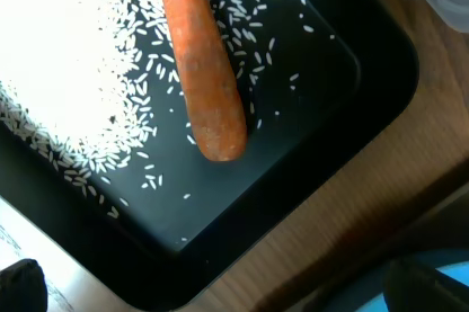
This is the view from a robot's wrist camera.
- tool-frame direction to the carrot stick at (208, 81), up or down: up
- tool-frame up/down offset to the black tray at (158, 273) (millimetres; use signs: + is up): -90
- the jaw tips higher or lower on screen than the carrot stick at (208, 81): lower
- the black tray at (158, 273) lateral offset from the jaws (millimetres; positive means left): 31
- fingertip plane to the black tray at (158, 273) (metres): 0.092
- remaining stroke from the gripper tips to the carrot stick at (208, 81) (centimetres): 10.5
